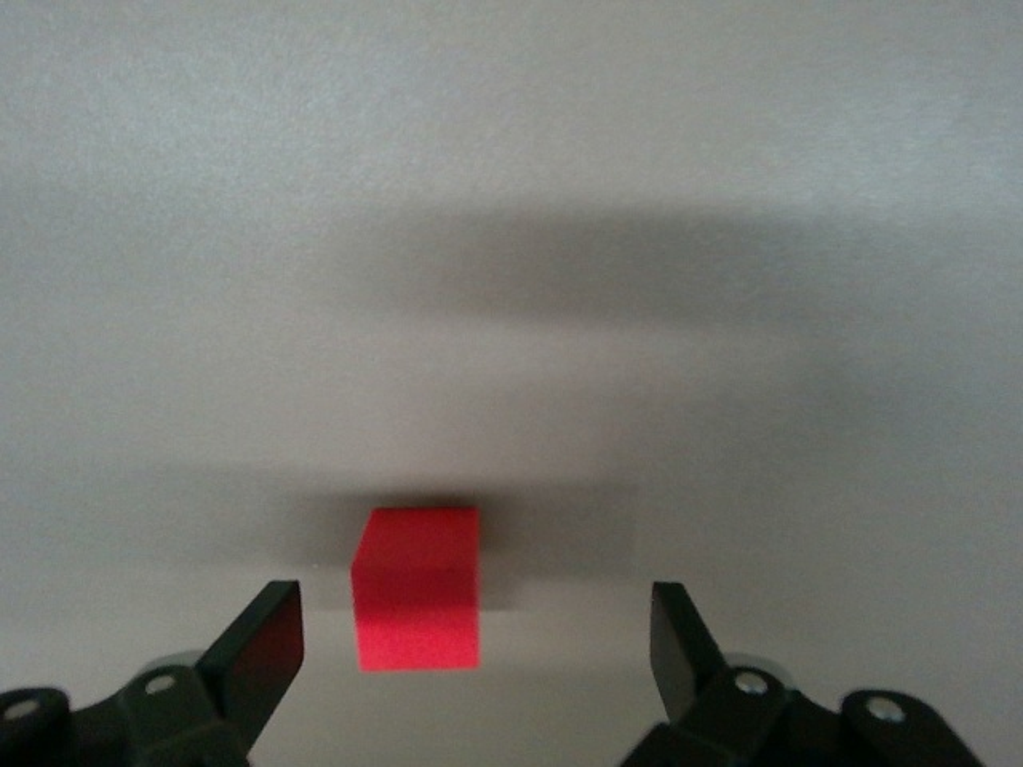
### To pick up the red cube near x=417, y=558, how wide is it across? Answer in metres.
0.033 metres.

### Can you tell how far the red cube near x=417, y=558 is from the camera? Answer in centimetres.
16.7 centimetres.

